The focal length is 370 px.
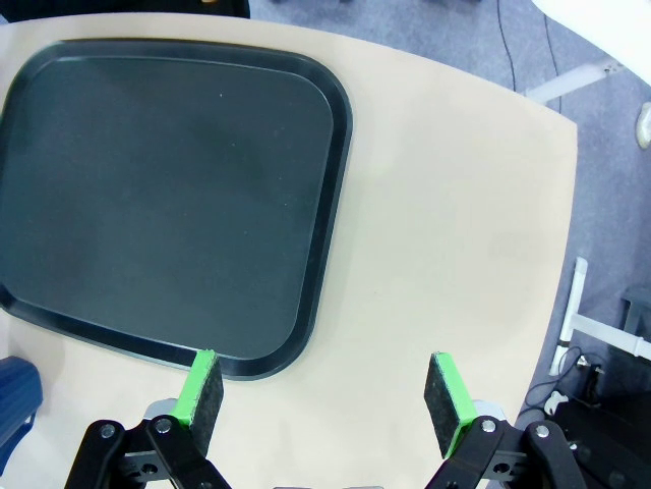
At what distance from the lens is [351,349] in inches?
12.28

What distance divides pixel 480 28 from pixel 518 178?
1.256 m

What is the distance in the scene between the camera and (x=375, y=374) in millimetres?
316

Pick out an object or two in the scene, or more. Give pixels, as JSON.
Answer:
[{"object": "mug", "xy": [15, 400]}]

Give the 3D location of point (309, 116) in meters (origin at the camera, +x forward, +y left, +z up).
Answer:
(0.286, 0.014, 0.112)

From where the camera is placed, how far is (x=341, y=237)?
0.302m

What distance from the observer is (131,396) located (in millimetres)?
294

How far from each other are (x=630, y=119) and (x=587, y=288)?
35.68 inches

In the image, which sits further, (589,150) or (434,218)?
(589,150)

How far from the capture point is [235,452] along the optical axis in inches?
12.22

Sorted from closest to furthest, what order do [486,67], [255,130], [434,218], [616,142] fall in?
[255,130] → [434,218] → [486,67] → [616,142]

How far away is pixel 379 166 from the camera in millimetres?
300

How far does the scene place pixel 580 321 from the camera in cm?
123.1

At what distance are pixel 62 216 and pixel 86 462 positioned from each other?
0.920ft

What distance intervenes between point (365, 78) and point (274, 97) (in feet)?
0.266

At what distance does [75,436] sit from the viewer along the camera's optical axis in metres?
0.291

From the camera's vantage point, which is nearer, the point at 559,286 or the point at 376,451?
the point at 376,451

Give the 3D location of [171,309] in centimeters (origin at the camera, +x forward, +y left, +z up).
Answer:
(28.7, 13.0, -4.7)
